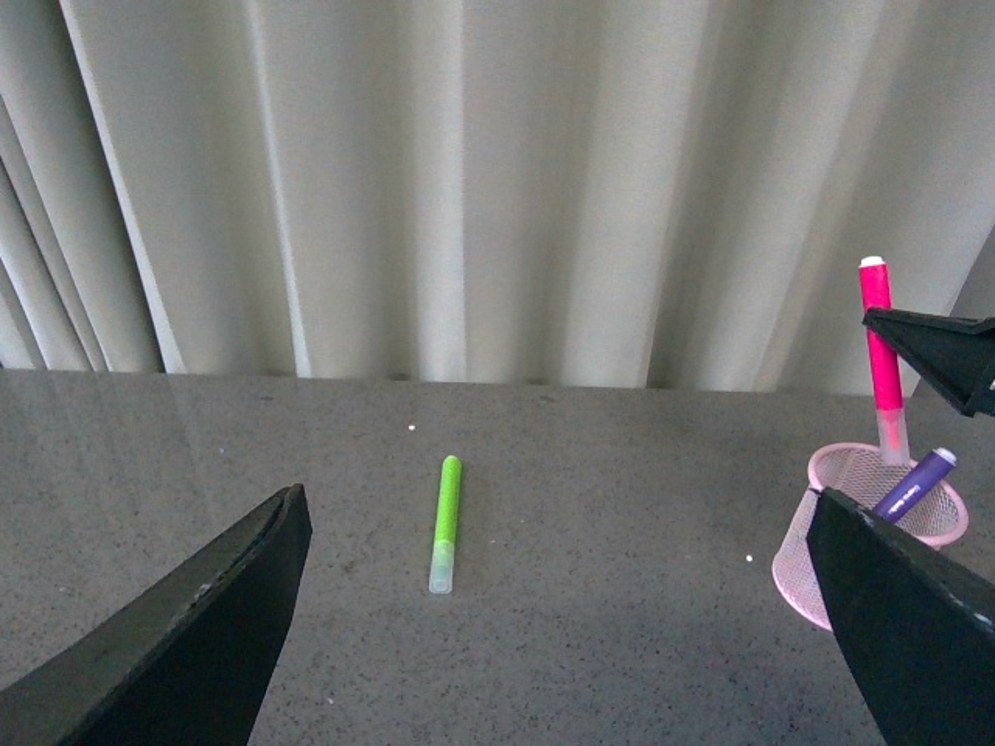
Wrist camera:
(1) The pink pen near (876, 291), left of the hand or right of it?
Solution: Right.
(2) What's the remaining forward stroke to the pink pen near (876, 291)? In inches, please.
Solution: Approx. 8.9 in.
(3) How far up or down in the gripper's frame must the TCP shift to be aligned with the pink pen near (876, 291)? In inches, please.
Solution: Down: 2.0 in.
